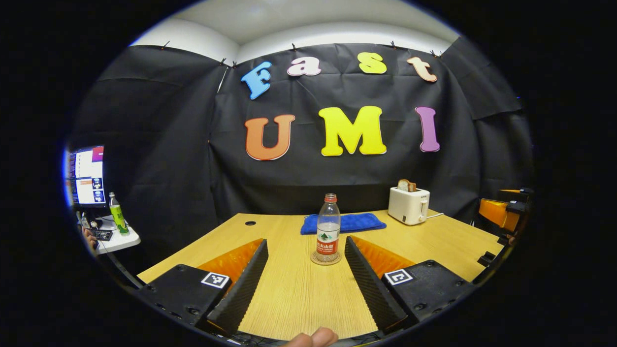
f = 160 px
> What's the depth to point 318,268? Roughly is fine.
~37 cm
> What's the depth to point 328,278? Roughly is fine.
~32 cm
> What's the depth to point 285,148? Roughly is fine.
~84 cm
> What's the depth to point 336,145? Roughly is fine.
~80 cm
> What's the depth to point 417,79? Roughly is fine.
~65 cm
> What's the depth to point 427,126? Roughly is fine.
~66 cm
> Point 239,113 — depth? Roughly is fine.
~88 cm
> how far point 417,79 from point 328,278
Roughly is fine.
~124 cm
